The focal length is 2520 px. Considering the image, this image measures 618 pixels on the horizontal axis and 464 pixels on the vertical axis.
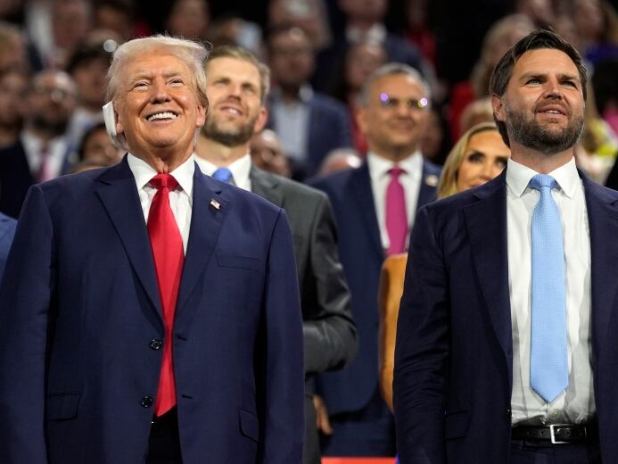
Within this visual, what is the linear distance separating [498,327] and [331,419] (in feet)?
13.3

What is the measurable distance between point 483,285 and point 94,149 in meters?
5.84

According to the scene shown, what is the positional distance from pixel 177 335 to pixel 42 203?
56 cm

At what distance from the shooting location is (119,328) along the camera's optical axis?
22.6ft

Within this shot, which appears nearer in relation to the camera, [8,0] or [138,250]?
[138,250]

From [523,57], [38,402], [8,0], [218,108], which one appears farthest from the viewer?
[8,0]

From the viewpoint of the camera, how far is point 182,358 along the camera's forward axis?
273 inches

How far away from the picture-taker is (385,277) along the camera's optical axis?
9.86m

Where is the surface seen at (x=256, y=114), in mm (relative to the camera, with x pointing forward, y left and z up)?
(10399, 217, 484)

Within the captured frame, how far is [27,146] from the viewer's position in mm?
16211

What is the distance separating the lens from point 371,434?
11.1 metres

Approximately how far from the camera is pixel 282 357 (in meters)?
7.20

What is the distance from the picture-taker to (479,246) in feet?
24.6

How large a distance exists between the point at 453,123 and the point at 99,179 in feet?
36.3

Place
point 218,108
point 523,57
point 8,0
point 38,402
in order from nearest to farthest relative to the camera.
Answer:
point 38,402 → point 523,57 → point 218,108 → point 8,0

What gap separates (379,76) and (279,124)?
361cm

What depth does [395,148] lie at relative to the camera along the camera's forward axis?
41.4 feet

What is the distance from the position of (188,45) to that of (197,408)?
52.9 inches

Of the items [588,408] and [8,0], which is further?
[8,0]

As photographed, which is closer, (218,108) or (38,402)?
(38,402)

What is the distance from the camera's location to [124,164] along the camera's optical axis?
7.52 meters

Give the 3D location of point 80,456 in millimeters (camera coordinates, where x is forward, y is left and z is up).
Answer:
(6764, 613, -603)

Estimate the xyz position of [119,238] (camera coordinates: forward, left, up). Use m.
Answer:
(7.08, 0.53, -0.02)
